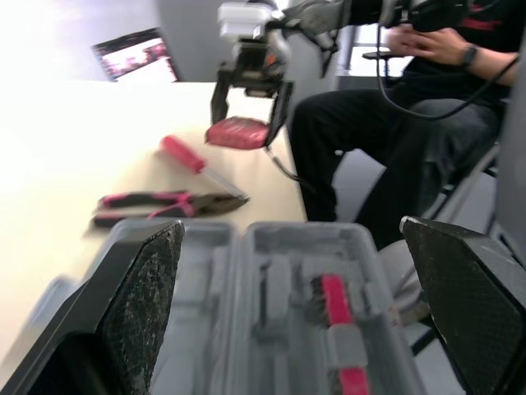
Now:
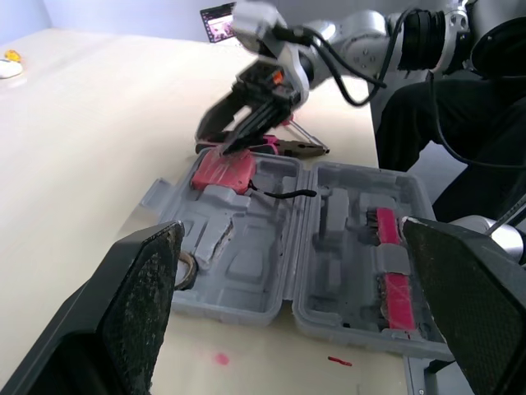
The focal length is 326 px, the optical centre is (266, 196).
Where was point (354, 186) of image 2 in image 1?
[295, 247]
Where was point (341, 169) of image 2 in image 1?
[279, 229]
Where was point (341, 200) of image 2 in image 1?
[282, 272]
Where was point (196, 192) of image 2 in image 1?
hidden
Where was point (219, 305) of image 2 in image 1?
out of view
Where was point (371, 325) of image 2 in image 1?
out of view
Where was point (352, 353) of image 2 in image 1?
out of view
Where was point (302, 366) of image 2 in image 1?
out of view
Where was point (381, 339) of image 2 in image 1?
out of view
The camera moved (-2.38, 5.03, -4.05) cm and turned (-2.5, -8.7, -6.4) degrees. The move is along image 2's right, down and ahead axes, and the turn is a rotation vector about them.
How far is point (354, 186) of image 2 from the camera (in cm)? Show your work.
In image 1: (295, 247)
Lens distortion: small
With the camera's turn undone = (295, 247) rotated by (2.5, 8.7, 6.4) degrees = (340, 239)
Disparity in y = 239 - 186 = 53 px
Pixels from centre = 239 - 196 = 43 px
Depth = (focal length * move down - pixels from centre * move ahead) / disparity = (326 * 5.03 - 43 * (-4.05)) / 53 = (1639.78 - (-174.15)) / 53 = 1813.93 / 53 = 34.2 cm
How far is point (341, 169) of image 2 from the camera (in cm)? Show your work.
In image 1: (279, 229)
Lens distortion: small
With the camera's turn undone = (279, 229) rotated by (2.5, 8.7, 6.4) degrees = (326, 219)
Disparity in y = 219 - 169 = 50 px
Pixels from centre = 219 - 196 = 23 px
Depth = (focal length * move down - pixels from centre * move ahead) / disparity = (326 * 5.03 - 23 * (-4.05)) / 50 = (1639.78 - (-93.15)) / 50 = 1732.93 / 50 = 34.7 cm
